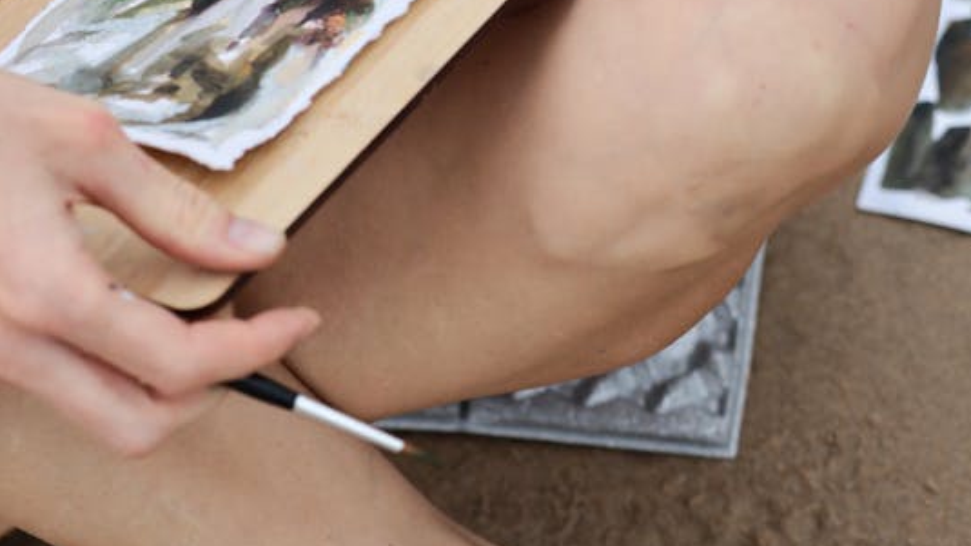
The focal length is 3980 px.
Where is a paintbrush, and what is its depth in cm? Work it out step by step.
Position in the image: (316, 410)
Endpoints: (229, 378), (418, 456)
Span in pixels = sqrt((418 - 229)**2 + (456 - 378)**2) = 204 px
Physical span ~ 6.5 cm
Distance = focal length * physical span / span in pixels = 3980 * 6.5 / 204 = 126.8 cm
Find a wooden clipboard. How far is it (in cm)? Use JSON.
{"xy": [374, 68], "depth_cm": 131.1}
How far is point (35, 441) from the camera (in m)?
1.38
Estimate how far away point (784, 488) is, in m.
1.66
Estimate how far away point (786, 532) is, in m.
1.64
